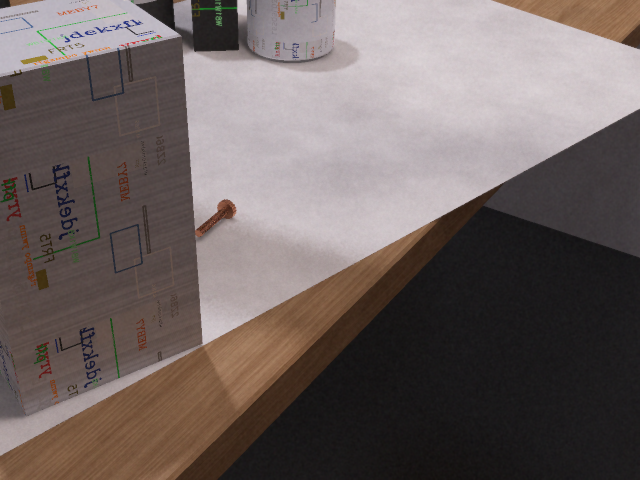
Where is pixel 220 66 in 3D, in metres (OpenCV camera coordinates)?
(-0.081, -0.142, 0.743)

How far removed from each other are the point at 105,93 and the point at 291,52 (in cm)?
40.1

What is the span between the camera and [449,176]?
0.601 m

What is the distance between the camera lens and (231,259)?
518 millimetres

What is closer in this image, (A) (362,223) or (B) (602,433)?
(A) (362,223)

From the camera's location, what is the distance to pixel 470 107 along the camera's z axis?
68.9cm

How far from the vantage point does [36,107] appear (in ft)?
1.126

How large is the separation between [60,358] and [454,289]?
1.595 meters

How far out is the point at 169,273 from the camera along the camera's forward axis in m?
0.421

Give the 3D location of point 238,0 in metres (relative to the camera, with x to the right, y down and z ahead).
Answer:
(-0.078, -0.230, 0.874)

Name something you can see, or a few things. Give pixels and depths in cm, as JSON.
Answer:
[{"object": "bolt", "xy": [223, 212], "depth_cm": 54.5}]

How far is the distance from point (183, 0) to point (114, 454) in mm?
577

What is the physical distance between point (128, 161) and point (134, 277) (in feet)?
0.193

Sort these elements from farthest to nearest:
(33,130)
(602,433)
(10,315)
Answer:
(602,433) → (10,315) → (33,130)

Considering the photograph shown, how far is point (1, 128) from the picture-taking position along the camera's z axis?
339mm

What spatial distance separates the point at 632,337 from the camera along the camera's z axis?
1829 mm

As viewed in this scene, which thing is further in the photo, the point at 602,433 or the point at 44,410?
the point at 602,433

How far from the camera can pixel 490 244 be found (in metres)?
2.095
